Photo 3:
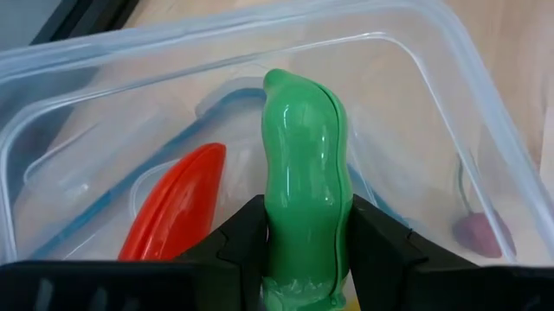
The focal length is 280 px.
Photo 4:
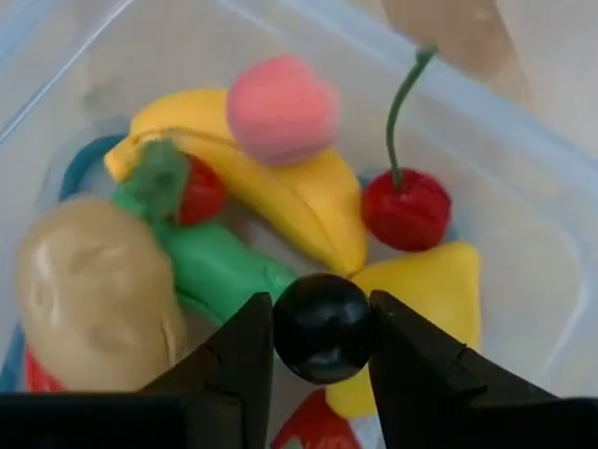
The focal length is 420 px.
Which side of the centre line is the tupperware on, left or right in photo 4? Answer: left
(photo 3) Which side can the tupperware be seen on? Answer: right
